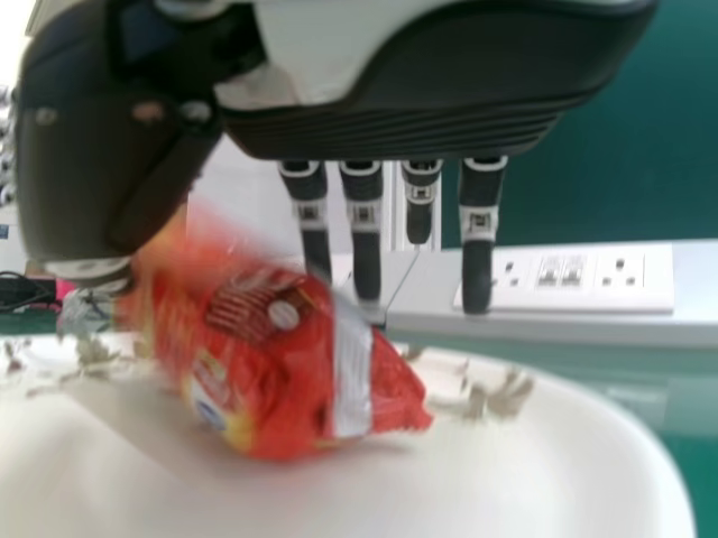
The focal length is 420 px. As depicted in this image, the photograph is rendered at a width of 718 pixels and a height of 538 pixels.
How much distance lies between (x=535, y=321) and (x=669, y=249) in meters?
0.151

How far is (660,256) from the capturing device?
13.89 inches

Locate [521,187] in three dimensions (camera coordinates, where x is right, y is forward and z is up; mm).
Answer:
(167, 489, 99)

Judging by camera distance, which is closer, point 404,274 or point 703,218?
point 703,218

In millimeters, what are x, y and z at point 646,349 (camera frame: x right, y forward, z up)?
(232, 327, -70)

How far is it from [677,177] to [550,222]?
15.2 centimetres

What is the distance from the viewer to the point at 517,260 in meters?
0.445

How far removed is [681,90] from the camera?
363 millimetres

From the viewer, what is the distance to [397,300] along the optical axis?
50.2cm

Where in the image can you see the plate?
(550,483)

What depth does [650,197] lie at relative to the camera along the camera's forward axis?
0.396 m

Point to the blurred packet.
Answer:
[282, 359]

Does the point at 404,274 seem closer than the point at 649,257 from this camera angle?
No

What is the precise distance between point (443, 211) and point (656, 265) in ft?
0.933

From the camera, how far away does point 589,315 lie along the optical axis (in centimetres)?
34.8

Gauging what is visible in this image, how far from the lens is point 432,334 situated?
457mm

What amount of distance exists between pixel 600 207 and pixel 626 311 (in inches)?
5.78

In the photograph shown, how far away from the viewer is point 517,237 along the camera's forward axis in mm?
493
